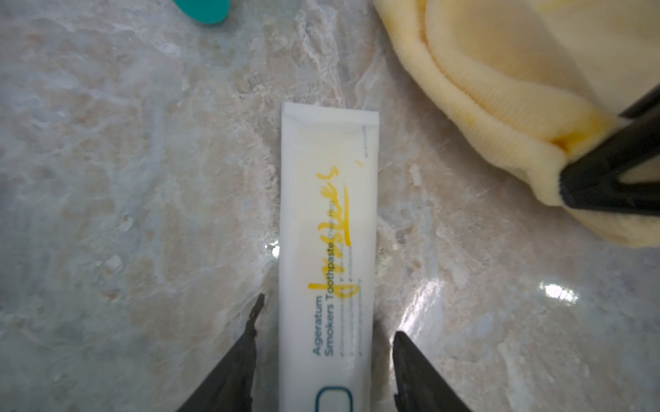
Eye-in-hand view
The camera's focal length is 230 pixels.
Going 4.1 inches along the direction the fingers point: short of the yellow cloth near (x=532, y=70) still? No
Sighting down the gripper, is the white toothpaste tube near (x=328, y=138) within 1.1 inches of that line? No
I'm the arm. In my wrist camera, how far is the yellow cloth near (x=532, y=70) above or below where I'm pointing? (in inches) up by 3.6
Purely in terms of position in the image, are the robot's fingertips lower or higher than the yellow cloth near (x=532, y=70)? Lower
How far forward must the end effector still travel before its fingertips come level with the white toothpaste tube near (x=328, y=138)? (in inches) 1.7
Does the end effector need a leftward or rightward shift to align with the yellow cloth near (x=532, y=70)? right
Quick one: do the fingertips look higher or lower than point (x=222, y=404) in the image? Higher
